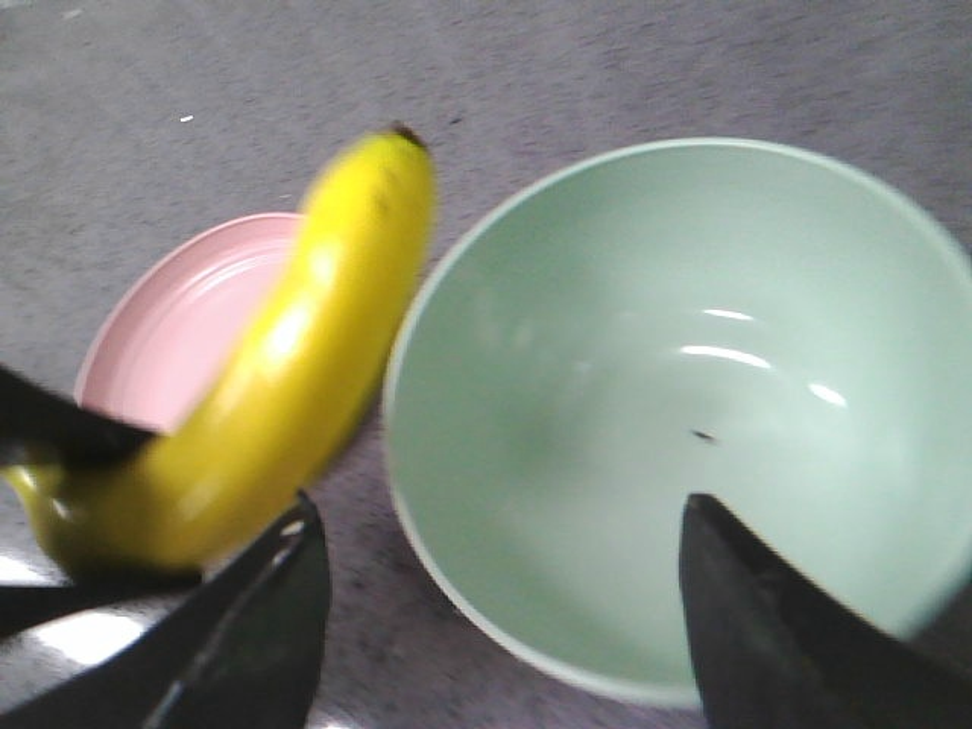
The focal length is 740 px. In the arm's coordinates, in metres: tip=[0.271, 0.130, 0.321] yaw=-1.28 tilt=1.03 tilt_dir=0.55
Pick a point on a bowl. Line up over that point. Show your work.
Bowl: at (731, 319)
Going straight down, the gripper lands at: (655, 680)
Error right in the image ≈ 0.041 m
Error up in the image ≈ 0.153 m
Image right, in the arm's axes = (cos(yaw), sin(yaw)) = (cos(-1.28), sin(-1.28)) = (0.287, -0.958)
Image up, in the arm's axes = (-sin(yaw), cos(yaw)) = (0.958, 0.287)
Move = error right × image right + error up × image up = 0.041 × (0.287, -0.958) + 0.153 × (0.958, 0.287) = (0.158, 0.005) m
New position = tip + move = (0.271, 0.130) + (0.158, 0.005) = (0.429, 0.135) m
Length of the move = √(0.158² + 0.005²) = 0.158 m
Lined up already (within 0.02 m)? 0.158 ≥ 0.02, so no
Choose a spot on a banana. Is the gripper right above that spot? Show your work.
Banana: at (170, 509)
Going straight down, the gripper lands at: (655, 680)
Error right in the image ≈ -0.119 m
Error up in the image ≈ 0.047 m
Image right, in the arm's axes = (cos(yaw), sin(yaw)) = (cos(-1.28), sin(-1.28)) = (0.287, -0.958)
Image up, in the arm's axes = (-sin(yaw), cos(yaw)) = (0.958, 0.287)
Move = error right × image right + error up × image up = -0.119 × (0.287, -0.958) + 0.047 × (0.958, 0.287) = (0.011, 0.127) m
New position = tip + move = (0.271, 0.130) + (0.011, 0.127) = (0.282, 0.257) m
Length of the move = √(0.011² + 0.127²) = 0.127 m
Lined up (within 0.02 m)? 0.127 ≥ 0.02, so no
